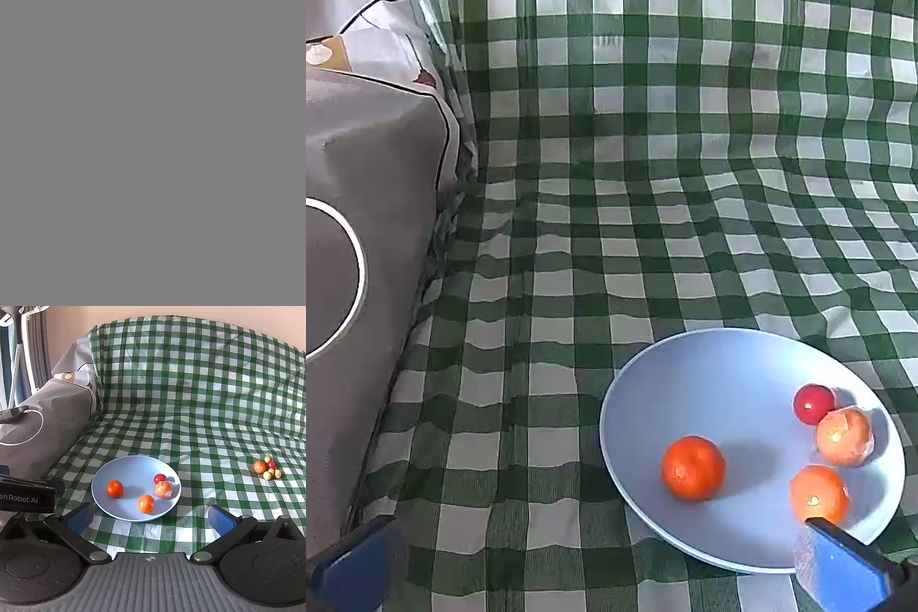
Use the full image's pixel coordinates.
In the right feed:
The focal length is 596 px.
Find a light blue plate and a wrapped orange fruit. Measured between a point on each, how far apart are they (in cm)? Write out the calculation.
Light blue plate: at (701, 374), depth ~ 40.1 cm
Wrapped orange fruit: at (843, 435), depth ~ 34.2 cm
Offset in the image plane ~ 8.9 cm
Depth offset = 40.1 - 34.2 = 5.9 cm
Straight-line distance = sqrt(offset in the image plane**2 + depth offset**2) = sqrt(8.9**2 + 5.9**2) = 10.7 cm
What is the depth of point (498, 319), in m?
0.45
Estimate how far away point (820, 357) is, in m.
0.40
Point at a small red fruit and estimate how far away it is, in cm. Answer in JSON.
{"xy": [813, 401], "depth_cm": 36.9}
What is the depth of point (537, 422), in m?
0.38
